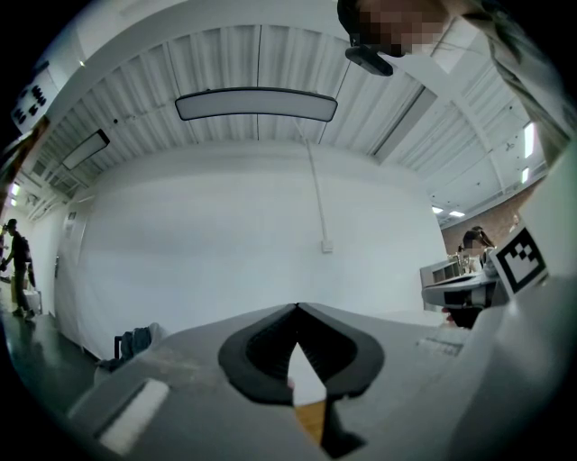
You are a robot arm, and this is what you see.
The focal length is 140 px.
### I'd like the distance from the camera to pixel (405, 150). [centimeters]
The depth is 138cm.

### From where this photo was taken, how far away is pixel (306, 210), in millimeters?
Close to 1105mm.

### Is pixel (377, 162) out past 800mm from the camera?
yes

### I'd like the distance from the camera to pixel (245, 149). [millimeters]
Roughly 1233mm from the viewpoint.

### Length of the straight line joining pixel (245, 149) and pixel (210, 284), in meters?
1.28m

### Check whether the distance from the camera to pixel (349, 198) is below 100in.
yes

